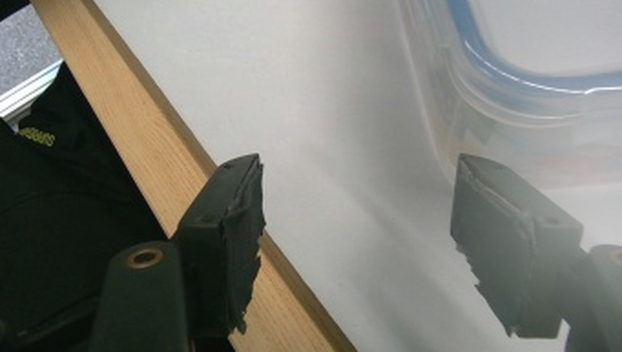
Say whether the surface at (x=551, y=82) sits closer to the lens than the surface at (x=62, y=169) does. Yes
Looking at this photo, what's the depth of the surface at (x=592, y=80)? 77 mm
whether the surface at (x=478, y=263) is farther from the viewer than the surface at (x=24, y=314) No
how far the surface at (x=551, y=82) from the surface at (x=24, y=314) 197 mm
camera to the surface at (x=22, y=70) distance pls 1188 mm
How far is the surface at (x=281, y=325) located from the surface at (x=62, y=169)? 149 mm
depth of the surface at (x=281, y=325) 141 mm
